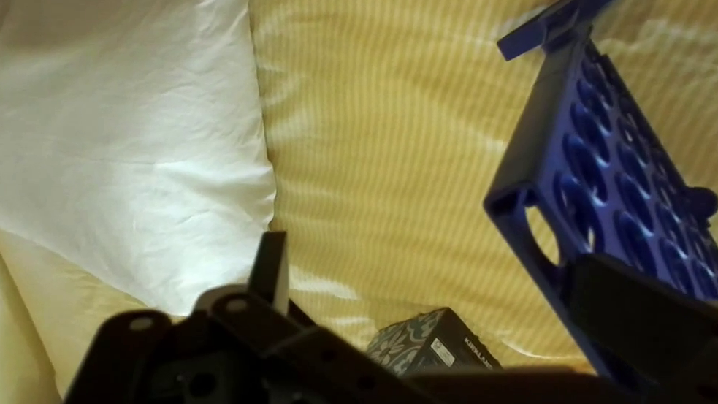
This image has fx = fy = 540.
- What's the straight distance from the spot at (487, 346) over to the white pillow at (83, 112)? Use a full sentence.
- In the real scene, the spot at (487, 346) and the white pillow at (83, 112) are separated by 42 cm, point to point.
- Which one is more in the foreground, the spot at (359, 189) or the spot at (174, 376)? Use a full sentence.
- Weighing the spot at (359, 189) against the spot at (174, 376) for camera distance, the nearer is the spot at (174, 376).
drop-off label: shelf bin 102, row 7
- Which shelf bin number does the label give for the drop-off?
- The label gives shelf bin 102.
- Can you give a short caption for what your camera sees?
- Blue Connect Four-style grid over yellow striped bedding
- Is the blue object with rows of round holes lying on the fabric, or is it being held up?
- It appears to be held up by the gripper.
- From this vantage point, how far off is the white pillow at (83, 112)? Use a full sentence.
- The white pillow at (83, 112) is at a depth of 40 cm.
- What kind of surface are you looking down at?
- It is a yellow striped fabric surface, like bedding.
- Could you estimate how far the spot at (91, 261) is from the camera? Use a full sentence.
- Looking through the camera, the spot at (91, 261) is about 50 cm away.
